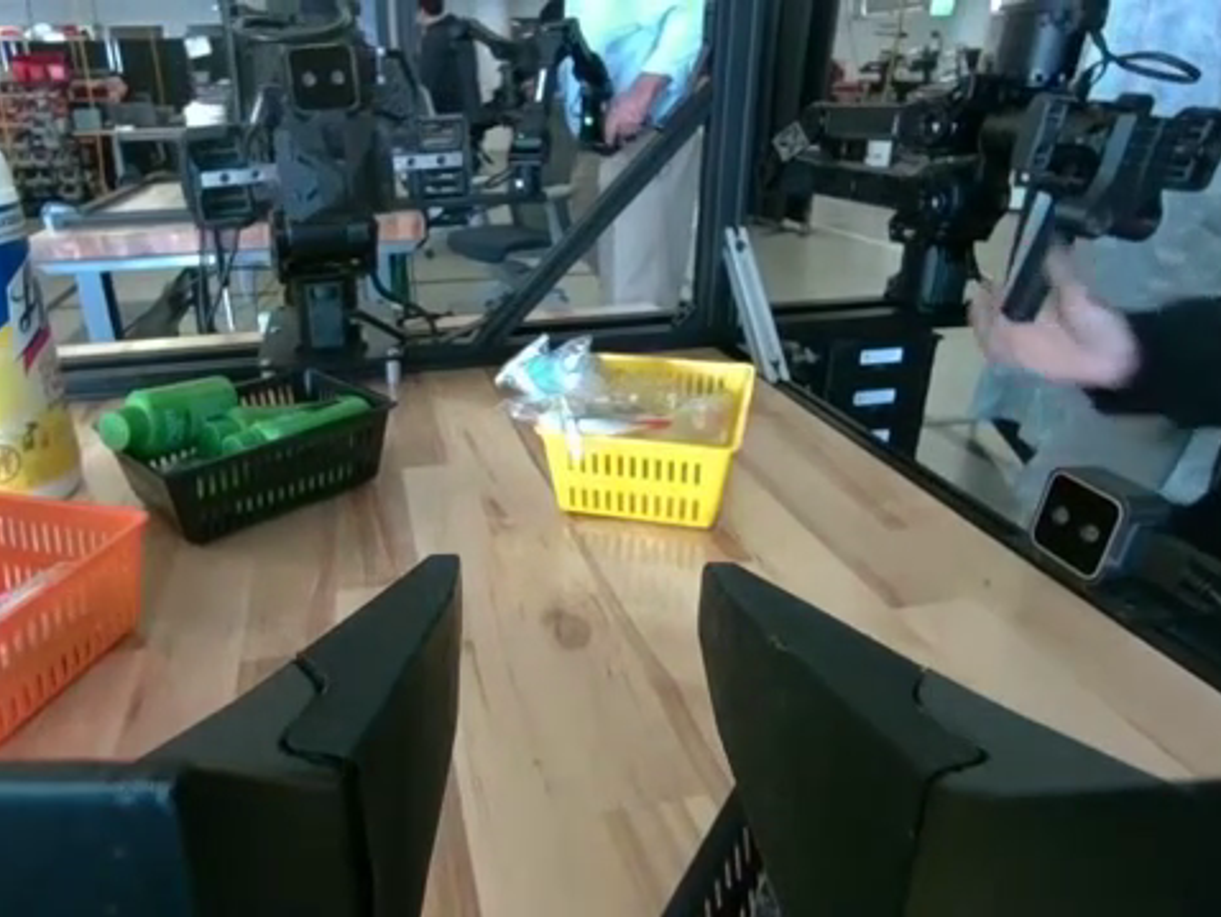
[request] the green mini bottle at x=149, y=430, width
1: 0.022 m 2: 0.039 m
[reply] 2
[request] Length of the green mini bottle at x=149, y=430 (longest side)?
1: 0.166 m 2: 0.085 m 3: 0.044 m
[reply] 2
